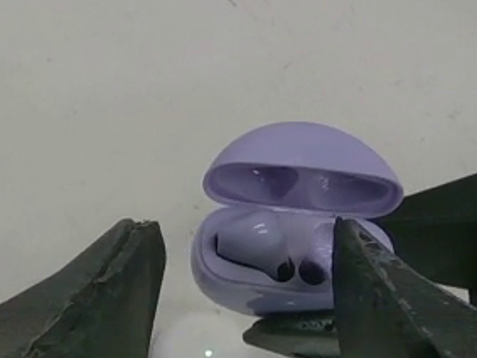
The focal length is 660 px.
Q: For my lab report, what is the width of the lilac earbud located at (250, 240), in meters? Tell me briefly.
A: The true width of the lilac earbud located at (250, 240) is 0.017 meters.
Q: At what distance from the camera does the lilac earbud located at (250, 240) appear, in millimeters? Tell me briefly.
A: The distance between the lens and the lilac earbud located at (250, 240) is 160 millimeters.
